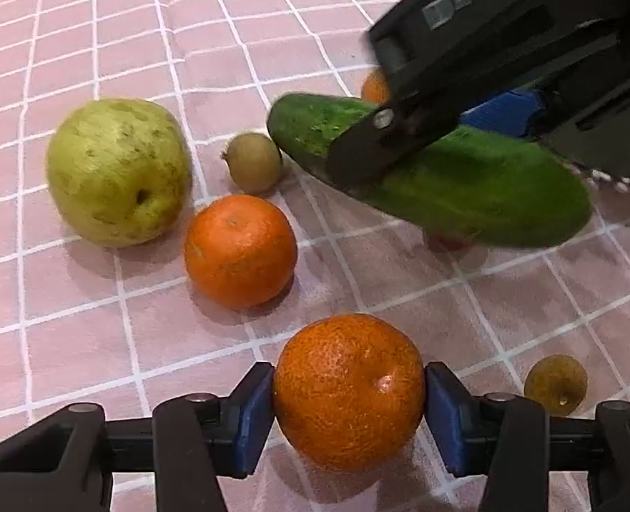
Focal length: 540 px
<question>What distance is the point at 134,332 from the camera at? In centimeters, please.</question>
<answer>Roughly 20.7 cm.</answer>
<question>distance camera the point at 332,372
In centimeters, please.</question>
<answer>The camera is 13.2 cm from the point at 332,372.</answer>
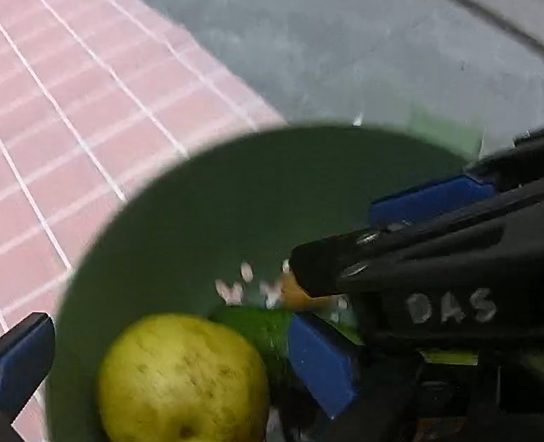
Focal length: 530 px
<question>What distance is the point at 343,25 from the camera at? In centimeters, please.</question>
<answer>Roughly 105.4 cm.</answer>
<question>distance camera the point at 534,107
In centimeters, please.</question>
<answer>The camera is 92.1 cm from the point at 534,107.</answer>
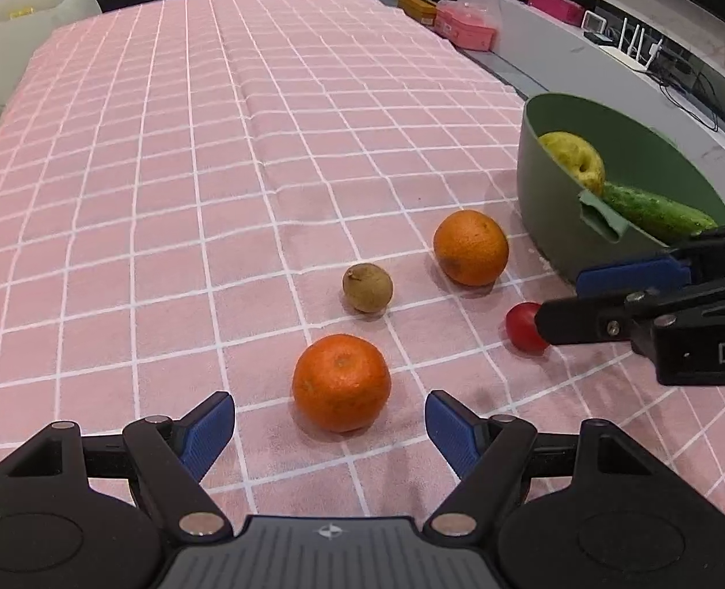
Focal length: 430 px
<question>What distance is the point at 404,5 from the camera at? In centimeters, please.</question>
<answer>Roughly 204.9 cm.</answer>
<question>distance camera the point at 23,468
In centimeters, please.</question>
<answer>The camera is 6.3 cm from the point at 23,468.</answer>
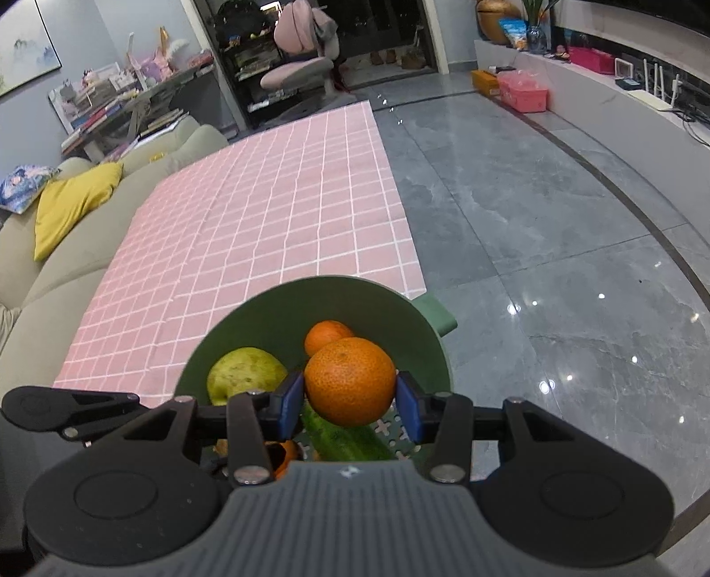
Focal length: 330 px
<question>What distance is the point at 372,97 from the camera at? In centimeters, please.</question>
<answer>Roughly 217.9 cm.</answer>
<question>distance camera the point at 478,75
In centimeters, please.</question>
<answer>The camera is 176.7 cm from the point at 478,75.</answer>
